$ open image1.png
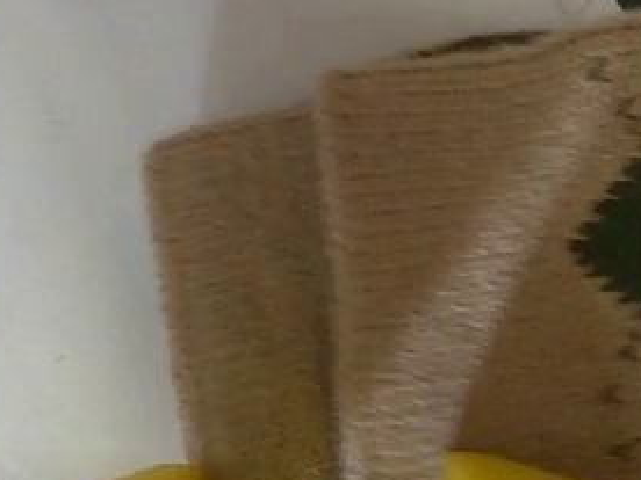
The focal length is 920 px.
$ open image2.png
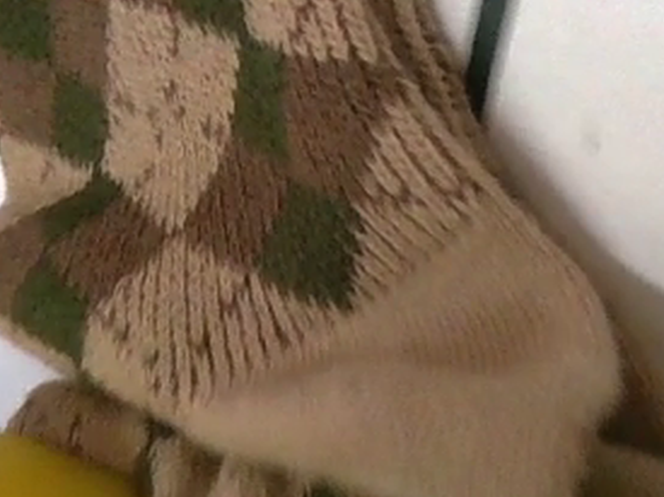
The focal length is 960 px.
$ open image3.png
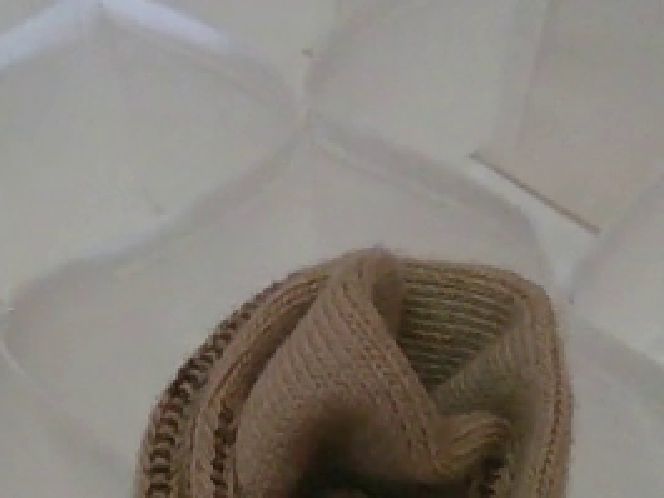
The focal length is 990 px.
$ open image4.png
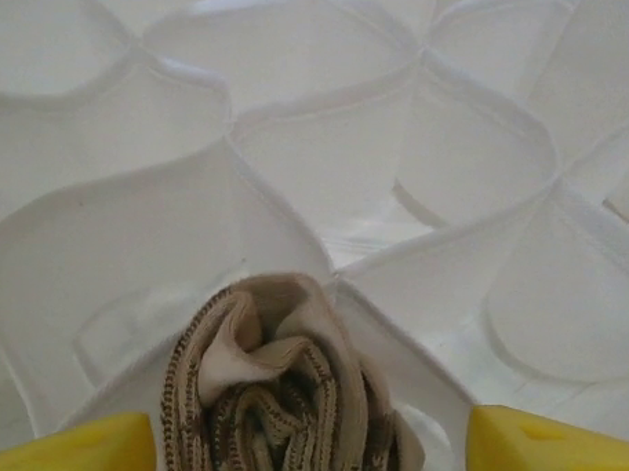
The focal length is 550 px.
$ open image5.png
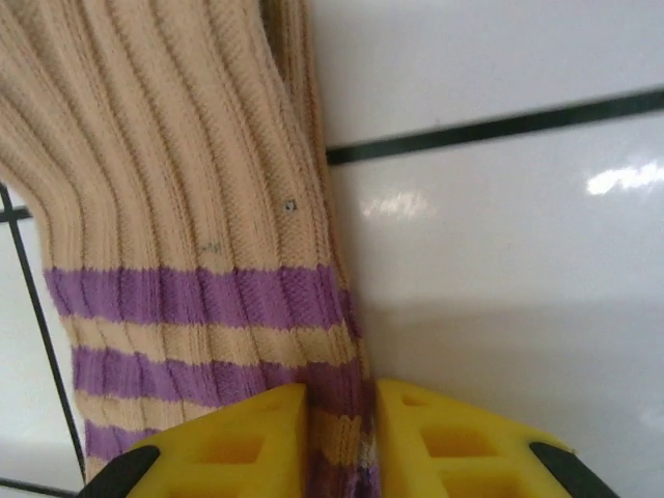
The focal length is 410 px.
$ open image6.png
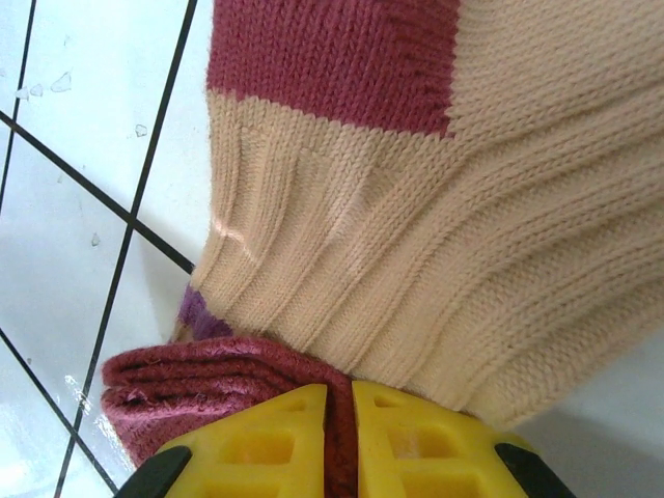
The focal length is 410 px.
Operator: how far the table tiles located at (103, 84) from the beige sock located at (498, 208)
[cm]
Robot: 14.9 cm
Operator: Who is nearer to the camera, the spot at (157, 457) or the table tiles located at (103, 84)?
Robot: The spot at (157, 457)
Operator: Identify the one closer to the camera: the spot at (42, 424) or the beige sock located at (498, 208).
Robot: The beige sock located at (498, 208)
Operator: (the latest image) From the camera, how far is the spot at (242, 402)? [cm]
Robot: 8.7 cm
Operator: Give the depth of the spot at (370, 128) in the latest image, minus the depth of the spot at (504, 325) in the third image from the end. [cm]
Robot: -16.6 cm
